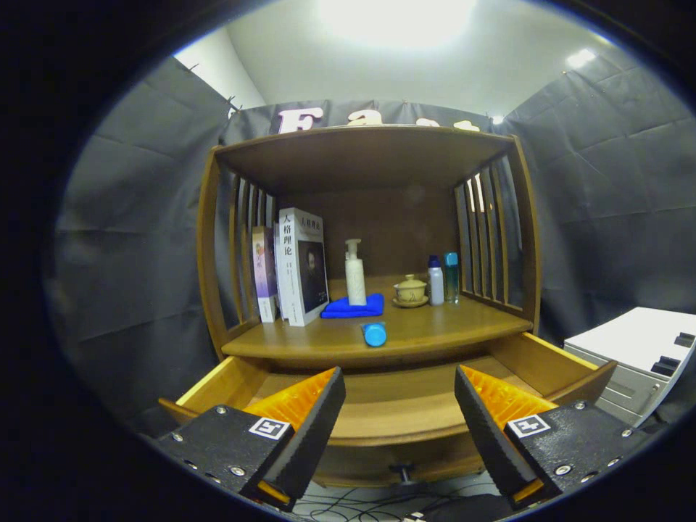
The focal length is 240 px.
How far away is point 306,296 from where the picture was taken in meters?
0.508

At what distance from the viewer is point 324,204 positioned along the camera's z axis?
689mm

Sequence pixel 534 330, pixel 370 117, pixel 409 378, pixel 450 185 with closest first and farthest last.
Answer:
pixel 534 330 → pixel 409 378 → pixel 450 185 → pixel 370 117

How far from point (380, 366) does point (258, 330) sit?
270 mm

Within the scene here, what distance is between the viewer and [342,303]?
574 mm

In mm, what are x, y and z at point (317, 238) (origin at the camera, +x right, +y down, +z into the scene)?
(-78, -65, 604)

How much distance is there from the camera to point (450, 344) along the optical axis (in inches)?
12.55

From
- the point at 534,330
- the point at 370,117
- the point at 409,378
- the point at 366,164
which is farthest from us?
the point at 370,117

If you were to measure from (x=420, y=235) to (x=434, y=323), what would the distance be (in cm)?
34.9

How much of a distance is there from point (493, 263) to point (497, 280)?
0.047m

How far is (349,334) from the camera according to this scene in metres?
0.408

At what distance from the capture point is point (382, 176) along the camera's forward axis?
1.853 feet

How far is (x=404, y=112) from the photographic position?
41.35 inches

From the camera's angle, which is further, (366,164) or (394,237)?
(394,237)

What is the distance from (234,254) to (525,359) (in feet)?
1.939

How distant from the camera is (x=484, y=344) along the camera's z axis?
441 millimetres

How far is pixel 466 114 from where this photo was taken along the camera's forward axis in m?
1.053

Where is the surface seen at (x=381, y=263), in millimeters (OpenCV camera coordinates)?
(97, 8, 685)

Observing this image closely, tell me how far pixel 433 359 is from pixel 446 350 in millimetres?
37

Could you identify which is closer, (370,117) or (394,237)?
(394,237)

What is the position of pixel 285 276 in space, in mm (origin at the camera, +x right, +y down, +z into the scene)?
(-132, 36, 483)

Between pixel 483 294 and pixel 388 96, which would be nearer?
pixel 483 294

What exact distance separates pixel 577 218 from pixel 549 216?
0.180 m
